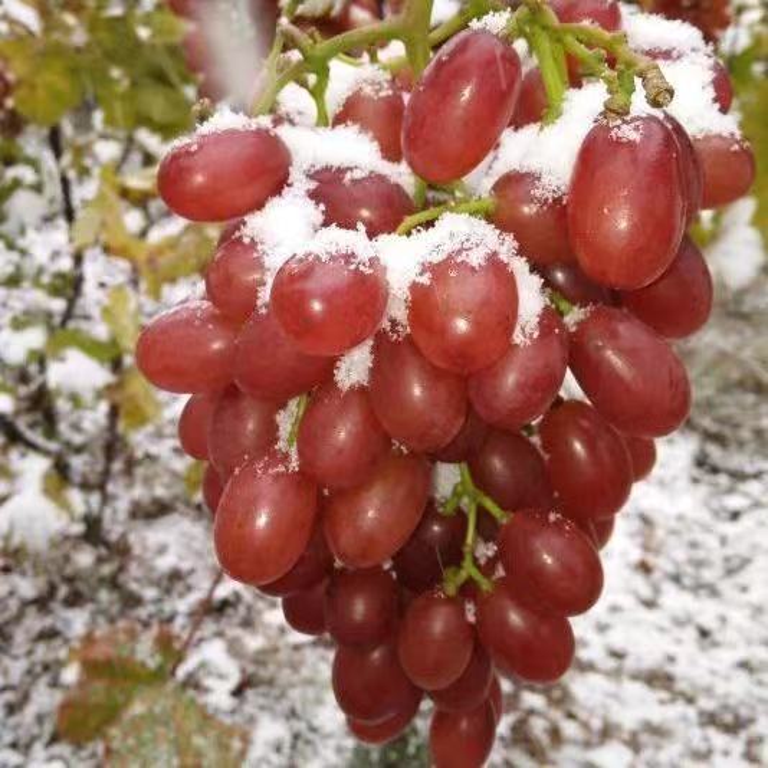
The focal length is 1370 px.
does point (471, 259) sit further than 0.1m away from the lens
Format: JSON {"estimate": true}
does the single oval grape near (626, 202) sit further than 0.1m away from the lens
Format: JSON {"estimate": true}
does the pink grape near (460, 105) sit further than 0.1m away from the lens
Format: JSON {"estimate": true}
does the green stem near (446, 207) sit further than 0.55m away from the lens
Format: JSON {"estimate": false}
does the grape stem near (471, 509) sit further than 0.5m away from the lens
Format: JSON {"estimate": false}
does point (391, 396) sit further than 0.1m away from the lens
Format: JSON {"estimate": true}
